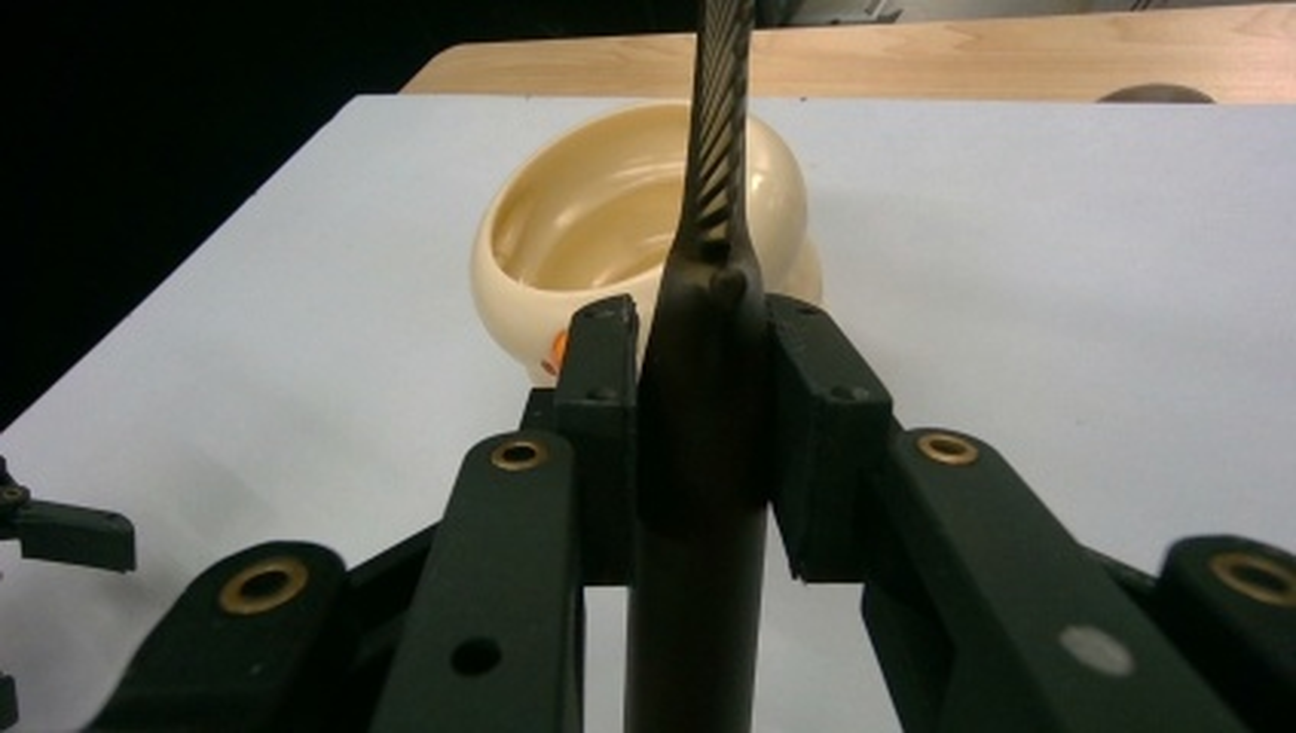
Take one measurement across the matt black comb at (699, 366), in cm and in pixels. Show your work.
Actual size ≈ 1.6 cm
Edge pixels: (647, 364), (766, 370)
Size in pixels = √((766 − 647)² + (370 − 364)²) = 119 px
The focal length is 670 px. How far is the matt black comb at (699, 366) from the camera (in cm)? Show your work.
Depth = focal length × actual size ÷ size in pixels = 670 × 1.6 ÷ 119 = 9.0 cm
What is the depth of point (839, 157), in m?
0.317
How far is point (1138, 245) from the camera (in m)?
0.236
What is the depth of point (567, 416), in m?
0.079
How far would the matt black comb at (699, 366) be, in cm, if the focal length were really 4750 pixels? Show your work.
Depth = focal length × actual size ÷ size in pixels = 4750 × 1.6 ÷ 119 = 63.9 cm
